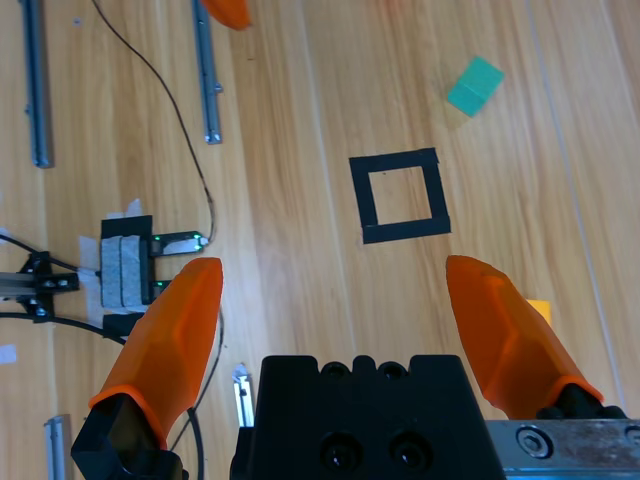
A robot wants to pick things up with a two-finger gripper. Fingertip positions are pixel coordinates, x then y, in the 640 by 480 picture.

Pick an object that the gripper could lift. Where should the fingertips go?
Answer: [[449, 77], [491, 107]]

